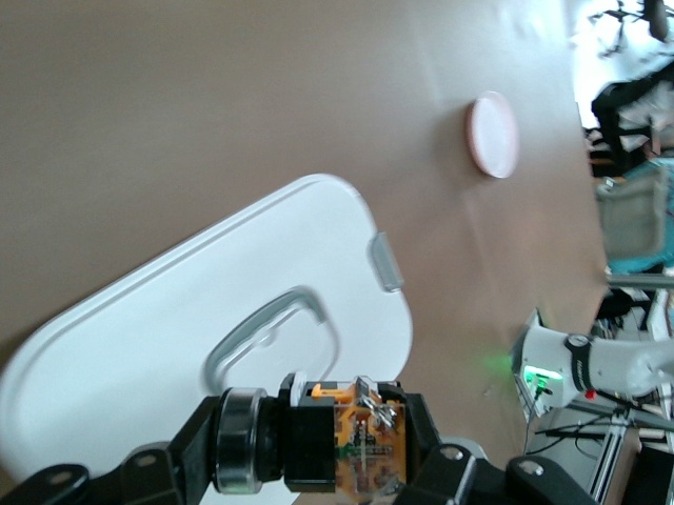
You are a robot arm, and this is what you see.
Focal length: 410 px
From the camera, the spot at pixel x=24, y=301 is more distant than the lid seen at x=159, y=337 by 0.072 meters.
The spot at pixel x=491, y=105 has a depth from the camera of 0.893 meters.
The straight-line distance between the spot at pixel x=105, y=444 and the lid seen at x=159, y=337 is 0.073 meters.
